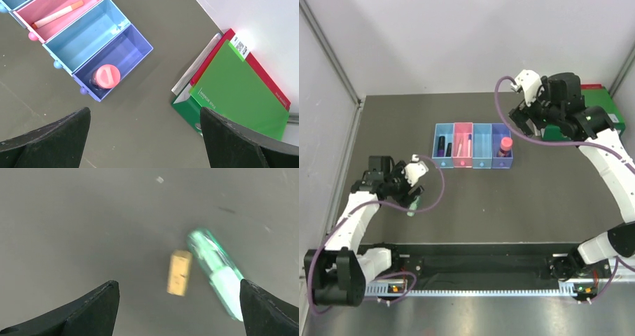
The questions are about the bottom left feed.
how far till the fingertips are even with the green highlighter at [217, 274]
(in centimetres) That'd be 3.4 centimetres.
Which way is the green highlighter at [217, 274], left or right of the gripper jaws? From what I can see, right.
